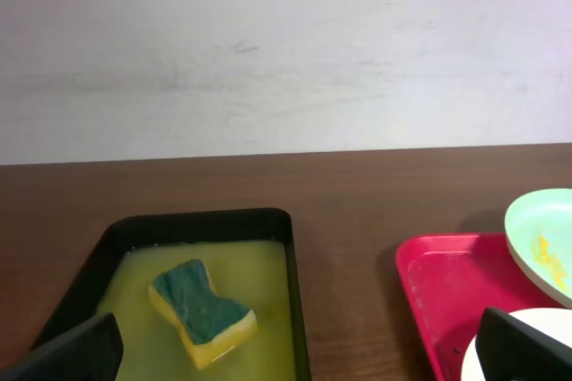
TCP to the red tray seen at [463, 277] along tool axis - 21.1 cm
the black tray seen at [261, 224] forward separation from the gripper tips along the gripper's axis - 27.3 cm
the black tray seen at [261, 224] left-right relation to gripper - left
forward gap from the fingertips along the gripper's axis to the sponge - 13.5 cm
